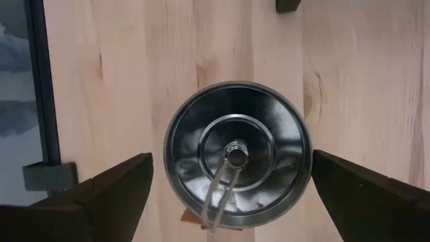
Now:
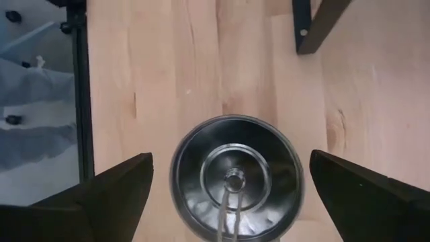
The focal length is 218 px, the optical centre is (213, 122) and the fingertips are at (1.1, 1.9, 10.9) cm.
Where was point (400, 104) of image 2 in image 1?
[376, 69]
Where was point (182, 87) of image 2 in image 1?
[152, 45]
